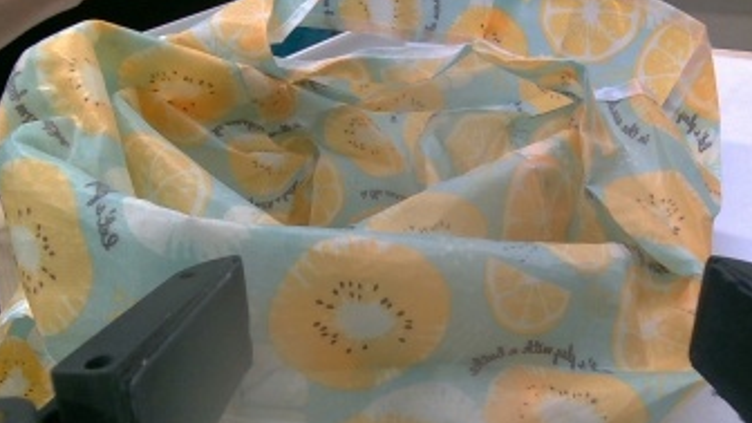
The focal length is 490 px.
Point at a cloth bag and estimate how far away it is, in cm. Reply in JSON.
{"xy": [450, 180], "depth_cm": 19.1}
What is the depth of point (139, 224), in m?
0.121
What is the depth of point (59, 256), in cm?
13.6
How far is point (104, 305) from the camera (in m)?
0.127
